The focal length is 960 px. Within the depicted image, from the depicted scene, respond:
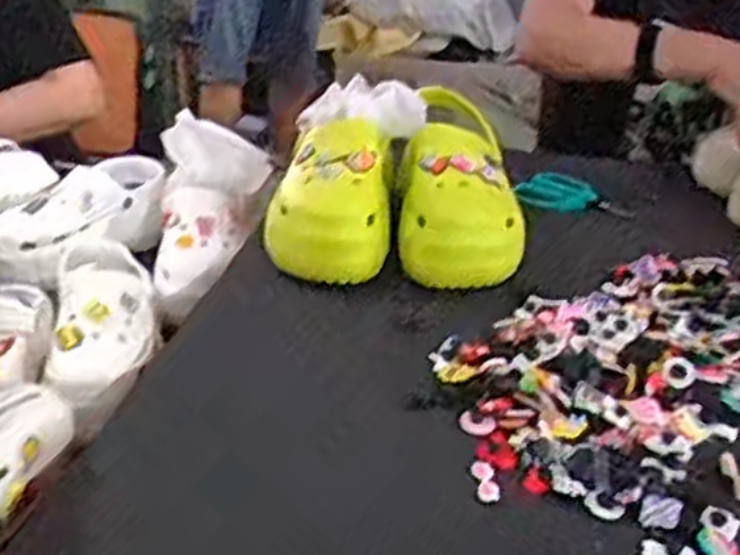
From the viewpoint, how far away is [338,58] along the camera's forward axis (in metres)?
2.739

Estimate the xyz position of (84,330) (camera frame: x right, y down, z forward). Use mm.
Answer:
(-248, 46, 830)

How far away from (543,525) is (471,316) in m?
0.232

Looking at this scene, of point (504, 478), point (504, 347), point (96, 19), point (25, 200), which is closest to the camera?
point (504, 478)

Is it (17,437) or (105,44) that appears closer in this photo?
(17,437)

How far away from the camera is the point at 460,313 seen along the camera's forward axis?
81.4cm

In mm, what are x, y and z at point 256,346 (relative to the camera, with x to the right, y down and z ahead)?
(-105, 64, 886)

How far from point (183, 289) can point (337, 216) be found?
0.208 m

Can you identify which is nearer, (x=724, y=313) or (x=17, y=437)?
(x=17, y=437)

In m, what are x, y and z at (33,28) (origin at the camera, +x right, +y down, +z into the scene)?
(-0.465, -0.344, 1.320)

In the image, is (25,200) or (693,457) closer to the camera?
(693,457)

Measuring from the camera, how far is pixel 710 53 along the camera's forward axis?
1053 millimetres

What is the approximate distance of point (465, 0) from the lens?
9.377 ft

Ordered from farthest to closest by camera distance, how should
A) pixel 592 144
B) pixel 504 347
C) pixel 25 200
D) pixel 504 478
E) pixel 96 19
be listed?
1. pixel 96 19
2. pixel 592 144
3. pixel 25 200
4. pixel 504 347
5. pixel 504 478

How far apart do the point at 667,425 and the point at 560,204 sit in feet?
1.342

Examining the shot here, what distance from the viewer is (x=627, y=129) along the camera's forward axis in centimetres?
131.9

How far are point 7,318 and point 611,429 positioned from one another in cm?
51.7

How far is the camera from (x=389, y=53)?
2.688 metres

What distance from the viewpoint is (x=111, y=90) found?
1.671 m

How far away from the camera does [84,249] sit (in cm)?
94.0

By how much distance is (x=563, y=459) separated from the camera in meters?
0.649

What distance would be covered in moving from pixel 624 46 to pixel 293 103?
6.095 ft

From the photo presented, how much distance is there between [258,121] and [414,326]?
7.120 feet
